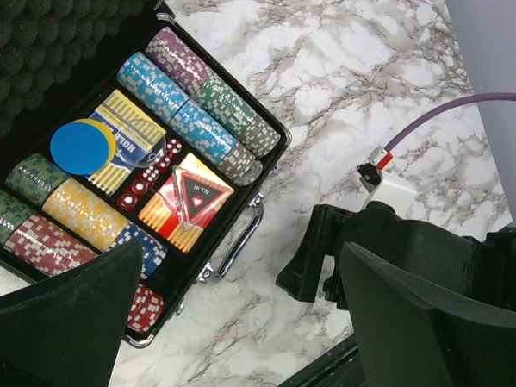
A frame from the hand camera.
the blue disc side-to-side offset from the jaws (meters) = 0.159 to the left
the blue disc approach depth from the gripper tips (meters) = 0.165
